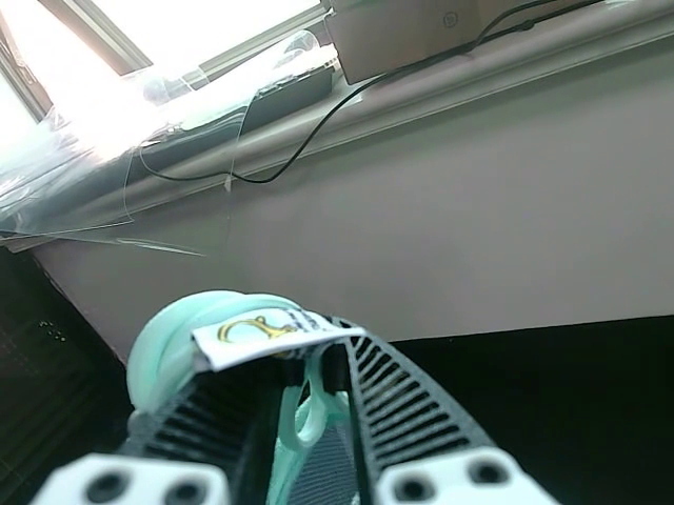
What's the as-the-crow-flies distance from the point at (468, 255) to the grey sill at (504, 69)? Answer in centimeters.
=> Roughly 15.7 centimeters in a straight line.
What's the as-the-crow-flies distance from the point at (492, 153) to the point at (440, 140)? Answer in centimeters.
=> Roughly 3.8 centimeters in a straight line.
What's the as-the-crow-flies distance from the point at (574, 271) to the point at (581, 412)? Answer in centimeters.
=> Roughly 11.1 centimeters in a straight line.
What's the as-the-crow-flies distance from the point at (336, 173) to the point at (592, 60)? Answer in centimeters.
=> Roughly 19.4 centimeters in a straight line.
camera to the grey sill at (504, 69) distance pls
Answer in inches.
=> Estimated at 11.6 inches.
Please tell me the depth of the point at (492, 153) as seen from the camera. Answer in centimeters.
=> Around 34.0 centimeters.
